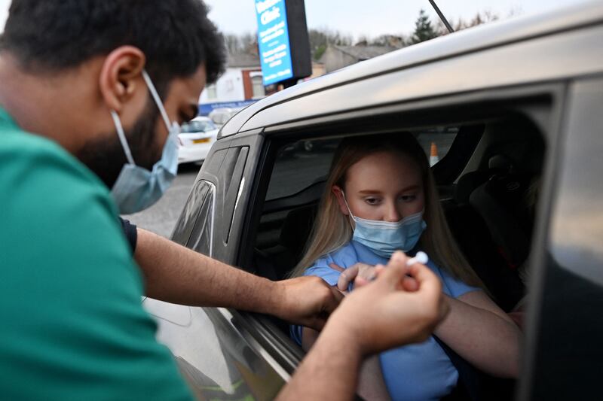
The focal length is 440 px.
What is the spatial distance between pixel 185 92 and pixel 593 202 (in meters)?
0.84

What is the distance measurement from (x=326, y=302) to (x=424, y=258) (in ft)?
1.47

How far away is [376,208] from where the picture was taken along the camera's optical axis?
1562mm

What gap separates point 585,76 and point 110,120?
2.71 ft

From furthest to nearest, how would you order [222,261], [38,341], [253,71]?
[253,71] → [222,261] → [38,341]

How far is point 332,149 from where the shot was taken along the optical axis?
2.63m

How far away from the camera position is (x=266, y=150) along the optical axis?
1.53 meters

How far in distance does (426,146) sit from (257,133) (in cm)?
163

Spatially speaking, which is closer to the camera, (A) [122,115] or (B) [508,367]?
(A) [122,115]

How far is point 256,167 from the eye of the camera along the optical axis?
152 centimetres

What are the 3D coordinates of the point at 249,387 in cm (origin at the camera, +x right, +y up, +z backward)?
(-14, -50, -116)

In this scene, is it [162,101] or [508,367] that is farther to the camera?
[508,367]

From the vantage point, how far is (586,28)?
612 millimetres

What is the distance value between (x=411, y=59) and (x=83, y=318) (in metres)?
0.77

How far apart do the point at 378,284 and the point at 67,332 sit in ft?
1.76

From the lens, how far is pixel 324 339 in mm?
797

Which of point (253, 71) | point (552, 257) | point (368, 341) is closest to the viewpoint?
point (552, 257)

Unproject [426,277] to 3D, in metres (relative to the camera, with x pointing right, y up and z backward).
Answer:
(0.25, -0.15, -0.86)

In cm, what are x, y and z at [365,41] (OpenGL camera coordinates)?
(571, 1417, -3875)

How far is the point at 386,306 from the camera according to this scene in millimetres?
812

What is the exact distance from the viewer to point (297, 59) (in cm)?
843

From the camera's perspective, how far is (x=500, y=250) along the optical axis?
2.11 m

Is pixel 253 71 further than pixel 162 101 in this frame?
Yes
